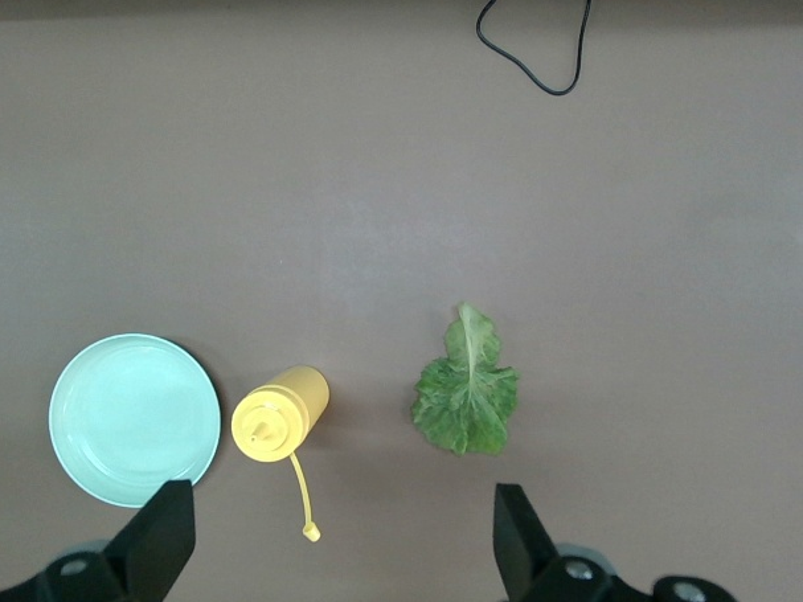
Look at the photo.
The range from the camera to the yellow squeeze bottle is 425 millimeters.
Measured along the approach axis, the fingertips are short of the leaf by 403 millimeters.
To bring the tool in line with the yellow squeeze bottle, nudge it left.
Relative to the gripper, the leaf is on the right.
